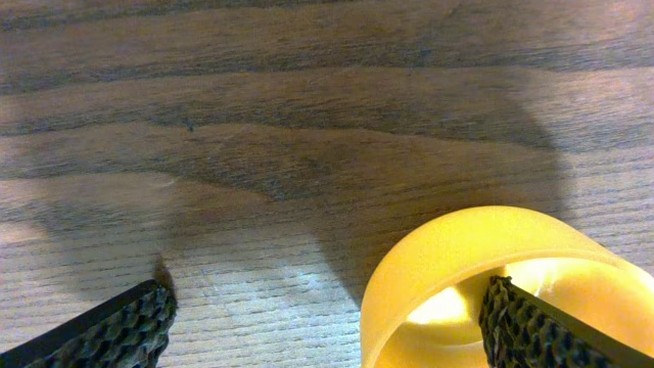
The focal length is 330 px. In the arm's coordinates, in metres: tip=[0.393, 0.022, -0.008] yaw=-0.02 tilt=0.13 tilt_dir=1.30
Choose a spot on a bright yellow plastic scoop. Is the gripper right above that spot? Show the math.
Bright yellow plastic scoop: pixel (484, 241)
Going straight down, the gripper lands at: (324, 297)
Gap right in the image ≈ 0.037 m
Gap up in the image ≈ 0.025 m
Image right, in the arm's axes = (cos(yaw), sin(yaw)) = (cos(-0.02), sin(-0.02)) = (1.000, -0.020)
Image up, in the arm's axes = (-sin(yaw), cos(yaw)) = (0.020, 1.000)
Move = gap right × image right + gap up × image up = 0.037 × (1.000, -0.020) + 0.025 × (0.020, 1.000) = (0.037, 0.024) m
Target = tip + move = (0.393, 0.022) + (0.037, 0.024) = (0.430, 0.046) m
Distance to move = √(0.037² + 0.024²) = 0.044 m
Lined up (within 0.02 m)? 0.044 ≥ 0.02, so no
